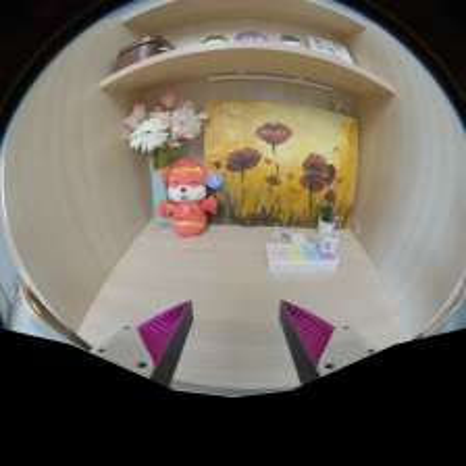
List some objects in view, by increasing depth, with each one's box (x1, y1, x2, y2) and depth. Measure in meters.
- pink and white flower: [162, 92, 177, 110], 0.383 m
- white pastel power strip: [266, 243, 339, 273], 0.415 m
- pink and white flower: [171, 119, 198, 141], 0.417 m
- red plush toy: [158, 160, 223, 237], 0.479 m
- poppy flower painting: [204, 100, 358, 229], 0.498 m
- small green plant: [318, 200, 337, 223], 0.501 m
- white plug: [273, 227, 289, 241], 0.507 m
- blue flower vase: [152, 171, 171, 229], 0.513 m
- small potted plant: [318, 189, 339, 237], 0.514 m

